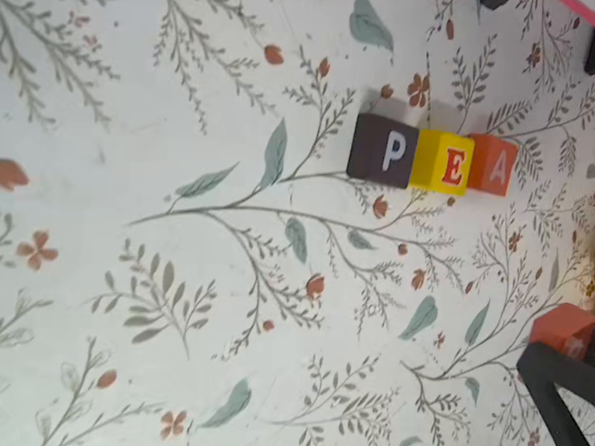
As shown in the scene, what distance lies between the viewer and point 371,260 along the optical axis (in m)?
0.28

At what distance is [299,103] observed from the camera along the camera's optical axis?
0.24 meters

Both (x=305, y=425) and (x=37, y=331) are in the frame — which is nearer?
(x=37, y=331)

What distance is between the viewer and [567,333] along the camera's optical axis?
0.748ft

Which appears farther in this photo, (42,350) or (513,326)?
(513,326)

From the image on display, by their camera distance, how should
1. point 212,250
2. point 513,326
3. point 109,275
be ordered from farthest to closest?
1. point 513,326
2. point 212,250
3. point 109,275

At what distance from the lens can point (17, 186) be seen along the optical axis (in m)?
0.18

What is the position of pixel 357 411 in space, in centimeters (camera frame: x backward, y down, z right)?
(-30.1, 9.9, 3.3)

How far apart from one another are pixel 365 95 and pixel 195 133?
0.09m

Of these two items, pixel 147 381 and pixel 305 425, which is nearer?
pixel 147 381

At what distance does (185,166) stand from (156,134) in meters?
0.02

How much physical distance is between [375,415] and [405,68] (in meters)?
0.18

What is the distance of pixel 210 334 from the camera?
0.770 ft

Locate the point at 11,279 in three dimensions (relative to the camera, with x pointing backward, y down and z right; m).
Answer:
(-0.185, 0.018, -0.096)

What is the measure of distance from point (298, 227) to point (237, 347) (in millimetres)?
58

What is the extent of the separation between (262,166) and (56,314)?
96mm

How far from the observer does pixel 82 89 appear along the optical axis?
0.18 m

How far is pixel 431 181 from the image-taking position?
0.27 metres

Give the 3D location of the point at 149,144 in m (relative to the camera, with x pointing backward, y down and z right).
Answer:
(-0.202, -0.027, -0.055)

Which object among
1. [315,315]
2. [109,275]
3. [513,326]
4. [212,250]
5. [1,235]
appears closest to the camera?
[1,235]

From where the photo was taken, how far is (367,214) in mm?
275

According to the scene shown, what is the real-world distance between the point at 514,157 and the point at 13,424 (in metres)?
0.28

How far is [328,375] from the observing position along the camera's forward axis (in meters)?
0.28
